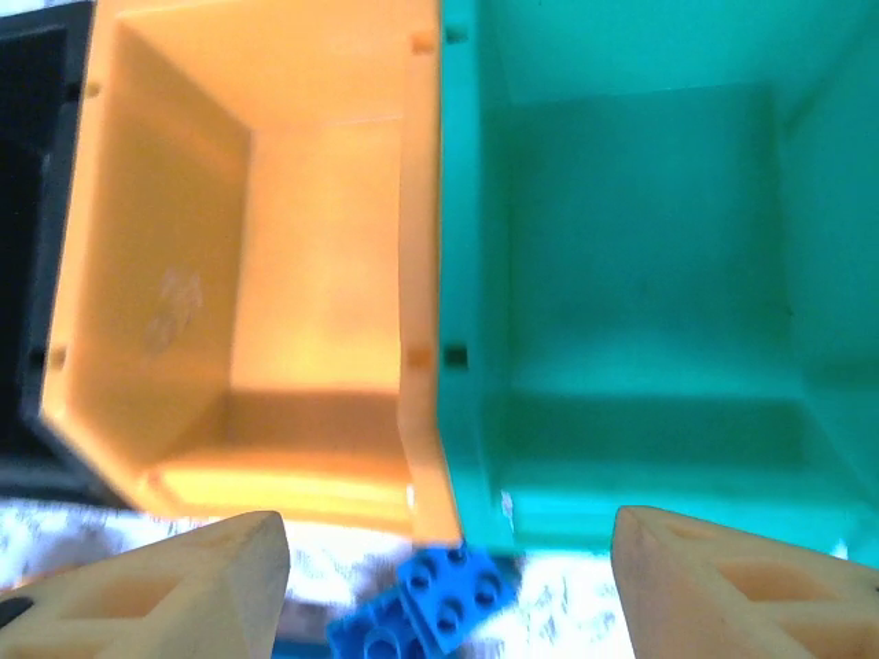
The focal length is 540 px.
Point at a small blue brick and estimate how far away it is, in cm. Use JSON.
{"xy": [456, 589], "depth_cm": 18.2}
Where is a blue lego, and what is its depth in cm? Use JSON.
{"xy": [379, 630], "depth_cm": 18.4}
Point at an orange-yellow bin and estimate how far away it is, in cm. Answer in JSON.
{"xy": [242, 343], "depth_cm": 23.0}
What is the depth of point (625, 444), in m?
0.191
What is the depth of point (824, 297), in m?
0.165
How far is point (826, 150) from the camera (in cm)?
16.0
